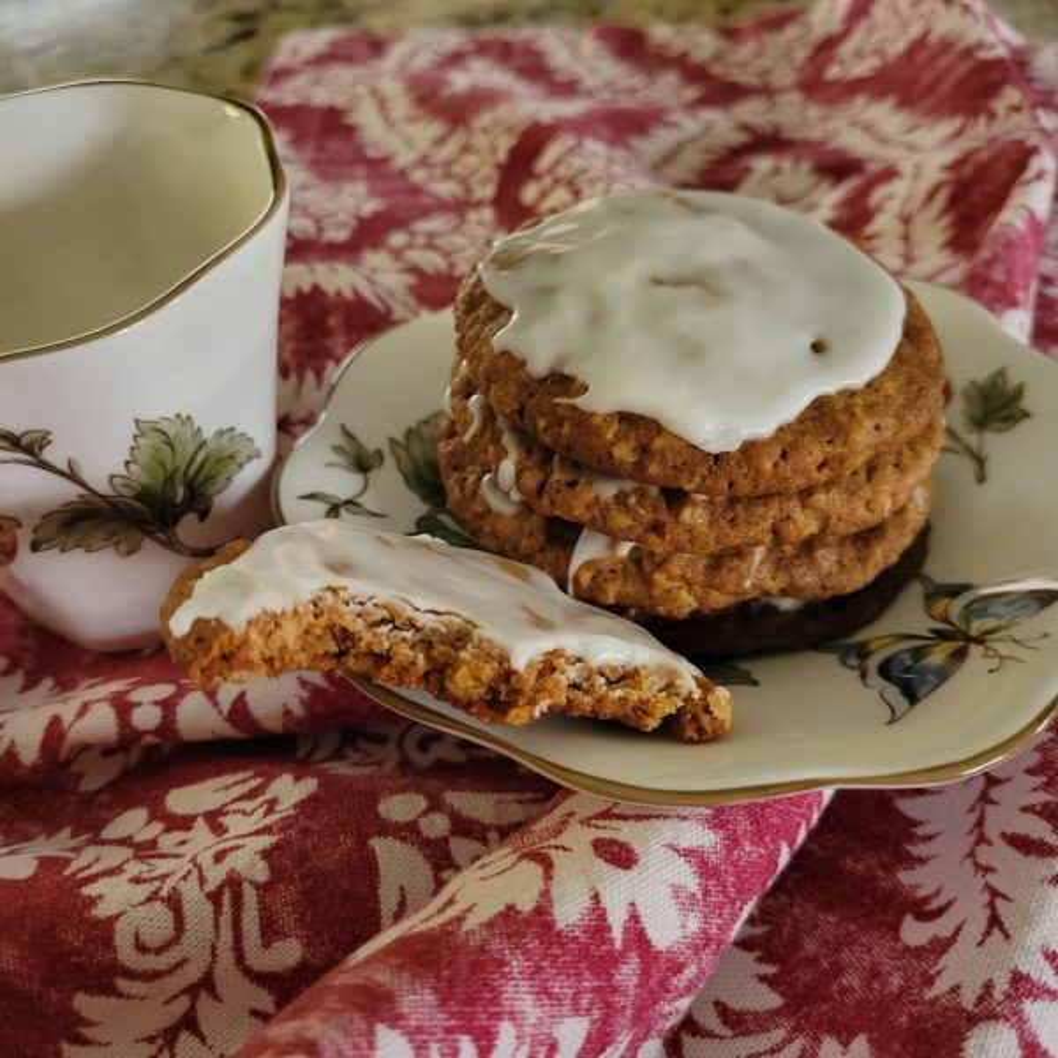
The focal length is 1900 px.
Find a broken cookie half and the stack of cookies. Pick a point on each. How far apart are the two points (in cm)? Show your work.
Broken cookie half: at (427, 630), depth ≈ 24.1 cm
Stack of cookies: at (697, 417), depth ≈ 25.8 cm
Offset in the image plane ≈ 4.5 cm
Depth offset = 25.8 − 24.1 = 1.7 cm
Total distance = √(offset in the image plane² + depth offset²) = √(4.5² + 1.7²) = 4.8 cm
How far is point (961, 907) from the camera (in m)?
0.247
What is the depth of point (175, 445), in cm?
27.9
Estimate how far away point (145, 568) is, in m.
0.292
